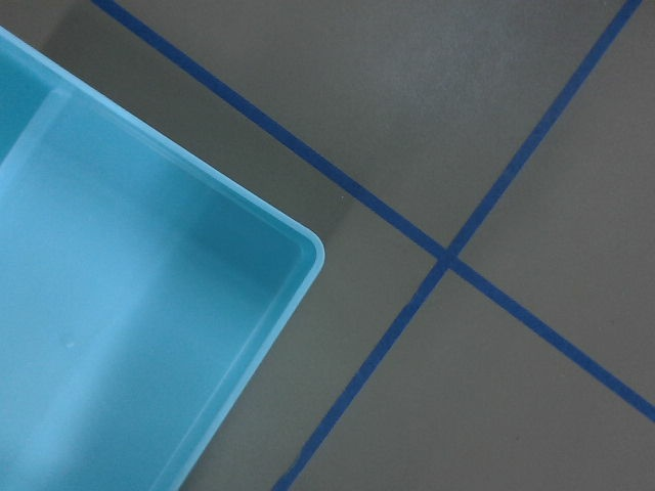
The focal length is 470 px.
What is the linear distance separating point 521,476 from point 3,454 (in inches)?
15.38

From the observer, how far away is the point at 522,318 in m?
0.37

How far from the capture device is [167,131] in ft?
1.17

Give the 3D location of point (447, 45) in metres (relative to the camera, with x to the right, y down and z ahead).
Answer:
(0.094, -0.156, 0.370)

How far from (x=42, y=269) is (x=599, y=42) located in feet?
1.53

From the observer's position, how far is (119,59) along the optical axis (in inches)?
14.08

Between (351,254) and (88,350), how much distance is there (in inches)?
8.22

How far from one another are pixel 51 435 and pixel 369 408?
237mm

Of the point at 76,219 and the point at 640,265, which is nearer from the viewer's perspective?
the point at 76,219

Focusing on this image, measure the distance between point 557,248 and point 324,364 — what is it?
0.669ft

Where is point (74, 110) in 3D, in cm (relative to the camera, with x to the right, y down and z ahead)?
(-19.0, -10.0, 35.2)

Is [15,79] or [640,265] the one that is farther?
[640,265]

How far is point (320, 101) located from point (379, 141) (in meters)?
0.06

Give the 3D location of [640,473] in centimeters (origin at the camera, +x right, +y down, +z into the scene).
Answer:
(24.8, 18.2, 37.2)

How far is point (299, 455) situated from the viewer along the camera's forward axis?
1.179 feet

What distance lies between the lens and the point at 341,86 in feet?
1.20

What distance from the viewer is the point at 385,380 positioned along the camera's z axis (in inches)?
14.32

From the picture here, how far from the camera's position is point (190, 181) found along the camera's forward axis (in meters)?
0.36

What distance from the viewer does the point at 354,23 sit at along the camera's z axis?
36.7 cm

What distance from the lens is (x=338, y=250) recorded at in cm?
36.4
